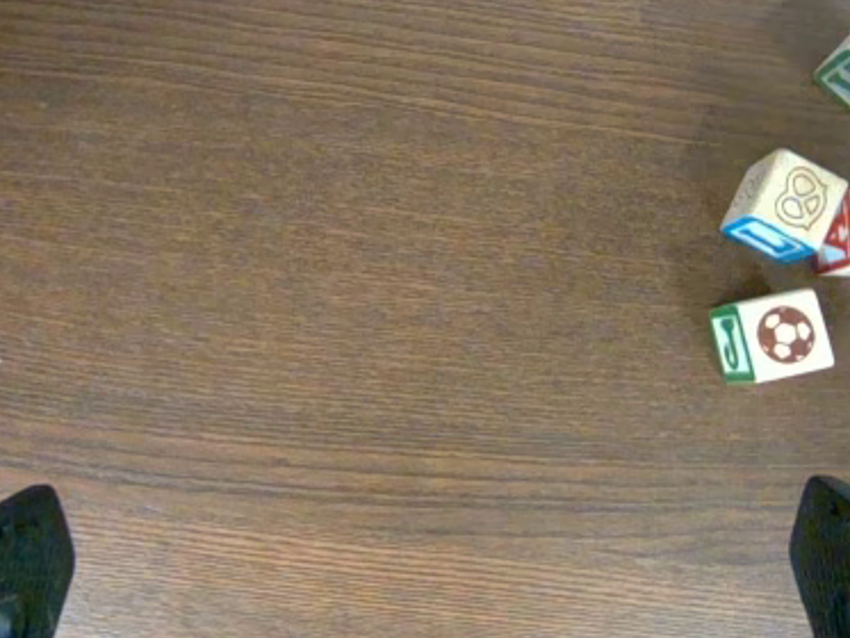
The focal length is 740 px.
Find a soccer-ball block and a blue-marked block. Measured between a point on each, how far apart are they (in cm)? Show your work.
Soccer-ball block: at (771, 338), depth ≈ 27.1 cm
Blue-marked block: at (746, 228), depth ≈ 29.3 cm
Difference across the image ≈ 4.1 cm
Depth difference = 29.3 - 27.1 = 2.2 cm
Straight-line distance = √(difference across the image² + depth difference²) = √(4.1² + 2.2²) = 4.7 cm
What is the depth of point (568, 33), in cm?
32.3
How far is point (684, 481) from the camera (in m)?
0.292
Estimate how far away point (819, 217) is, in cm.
27.9
